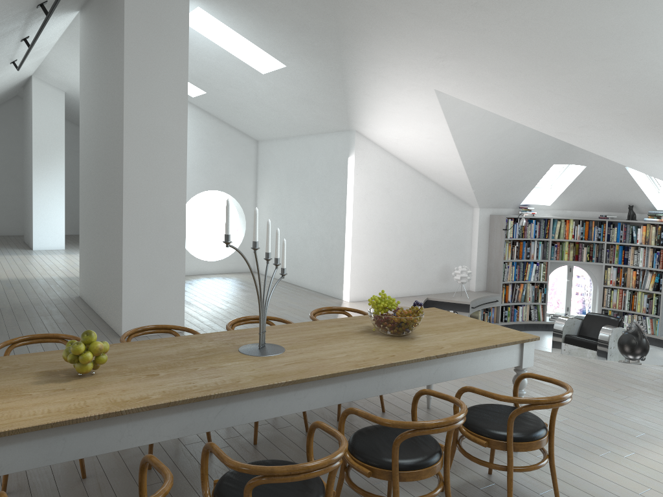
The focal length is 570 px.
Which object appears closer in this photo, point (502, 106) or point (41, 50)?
point (502, 106)

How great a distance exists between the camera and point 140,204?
6.33 m

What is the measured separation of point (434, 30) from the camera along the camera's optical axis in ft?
17.2

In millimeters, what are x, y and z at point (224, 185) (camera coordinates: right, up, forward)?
(-2071, 887, 11093)

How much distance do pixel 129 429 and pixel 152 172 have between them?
4.38 m

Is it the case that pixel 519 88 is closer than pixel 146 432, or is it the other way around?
pixel 146 432

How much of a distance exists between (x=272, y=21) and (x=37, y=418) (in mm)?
5082

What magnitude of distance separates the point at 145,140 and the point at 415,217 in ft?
15.4

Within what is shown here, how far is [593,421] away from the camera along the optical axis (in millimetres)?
4440

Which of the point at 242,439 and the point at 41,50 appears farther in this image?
the point at 41,50

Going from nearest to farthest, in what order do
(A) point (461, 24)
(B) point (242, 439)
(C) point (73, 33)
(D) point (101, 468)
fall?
(D) point (101, 468), (B) point (242, 439), (A) point (461, 24), (C) point (73, 33)

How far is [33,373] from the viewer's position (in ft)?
9.01

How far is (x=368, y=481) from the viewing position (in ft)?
11.2

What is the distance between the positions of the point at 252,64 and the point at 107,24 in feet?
6.13

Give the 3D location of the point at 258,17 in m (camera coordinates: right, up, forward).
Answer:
(-0.81, 2.35, 6.32)

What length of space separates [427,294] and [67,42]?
24.8ft

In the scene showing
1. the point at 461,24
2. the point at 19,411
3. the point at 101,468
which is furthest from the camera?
the point at 461,24

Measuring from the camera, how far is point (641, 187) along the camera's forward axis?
932cm

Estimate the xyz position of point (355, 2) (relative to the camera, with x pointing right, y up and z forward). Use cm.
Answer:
(22, 211, 529)

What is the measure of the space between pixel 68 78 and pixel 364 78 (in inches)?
332

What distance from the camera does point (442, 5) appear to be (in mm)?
4833

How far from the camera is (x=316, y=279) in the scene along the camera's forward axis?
9.59 m

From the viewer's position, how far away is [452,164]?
8406 millimetres
